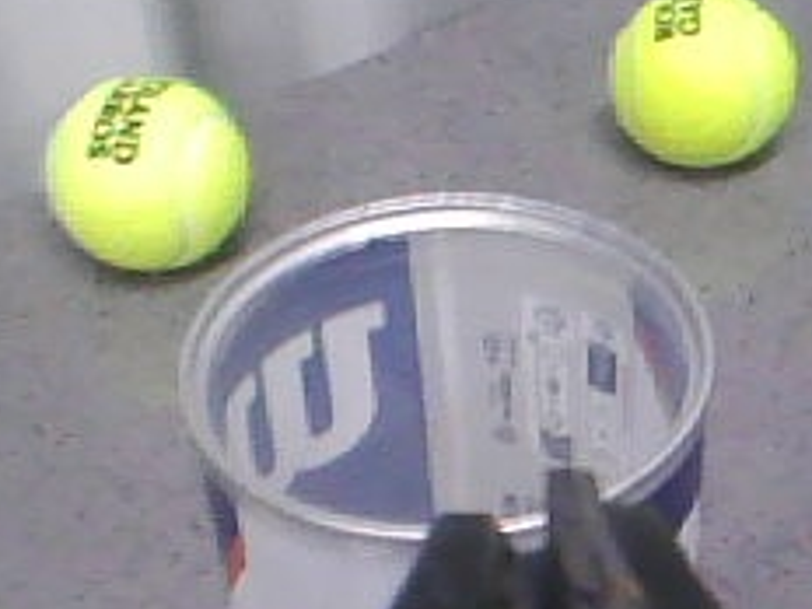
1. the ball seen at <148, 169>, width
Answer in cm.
6.6 cm
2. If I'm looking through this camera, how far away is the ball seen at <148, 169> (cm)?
55.9 cm
